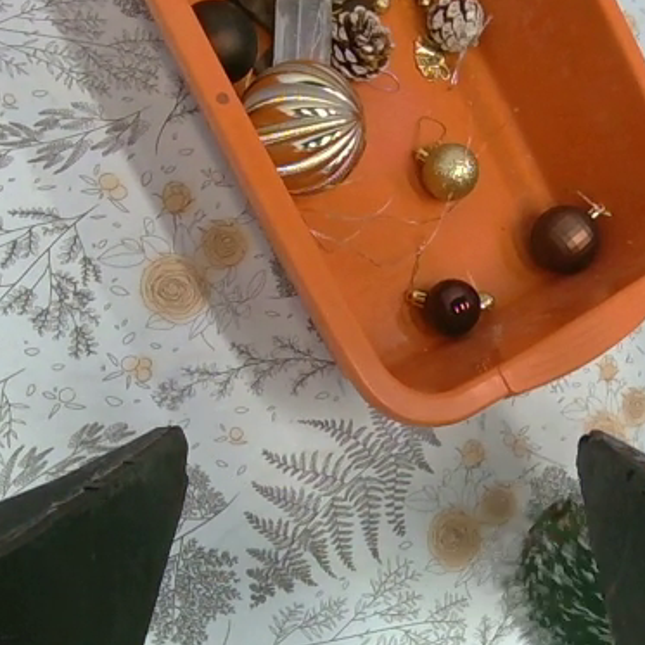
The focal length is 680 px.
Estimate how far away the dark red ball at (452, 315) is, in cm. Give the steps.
Real size: about 3.5 cm
Edges: (452, 280), (452, 336)
Size in the image = 336 - 280 = 56 px
Distance from the camera = focal length * real size / size in the image = 680 * 3.5 / 56 = 42.5 cm
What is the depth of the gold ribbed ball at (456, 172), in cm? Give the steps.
Real size: about 3.8 cm
Edges: (421, 172), (478, 172)
Size in the image = 478 - 421 = 57 px
Distance from the camera = focal length * real size / size in the image = 680 * 3.8 / 57 = 45.3 cm
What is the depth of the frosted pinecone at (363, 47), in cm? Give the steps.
Real size: about 4.4 cm
Edges: (363, 6), (363, 78)
Size in the image = 78 - 6 = 72 px
Distance from the camera = focal length * real size / size in the image = 680 * 4.4 / 72 = 41.6 cm
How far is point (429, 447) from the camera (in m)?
0.45
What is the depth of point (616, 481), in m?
0.12
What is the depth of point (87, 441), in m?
0.36
